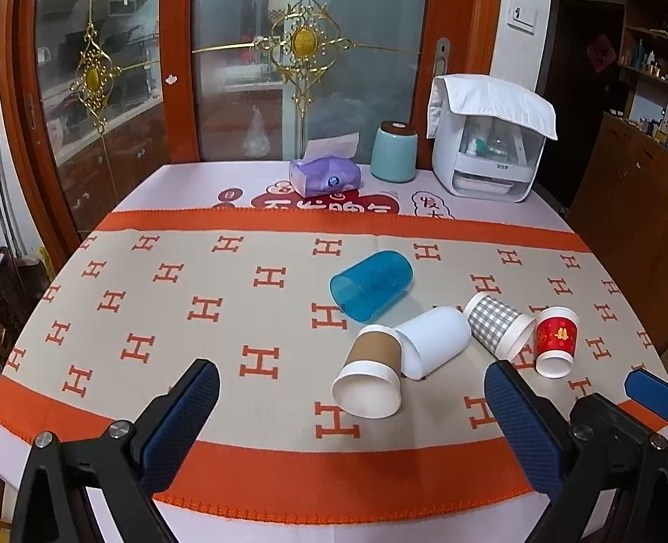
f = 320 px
[request] In the actual world, the spot at (558, 324) is how far from the spot at (342, 390) (mm)? Leave out the unit.
[reply] 292
[request] How much distance separates the camera from the spot at (114, 75) (mm)? Leave out the unit.
[reply] 647
[request] distance camera the spot at (160, 150)
Use mm. Leave out the unit.
[reply] 902
[request] Depth reading at the spot at (174, 356) (mm)? Leave out the unit.
[reply] 349
[request] Of the spot at (469, 408) and the spot at (177, 296), which one is farther from the camera?
[reply] spot at (177, 296)
[request] How far off is the spot at (160, 150) from the spot at (177, 296) (mm)? Leave out the unit.
[reply] 746
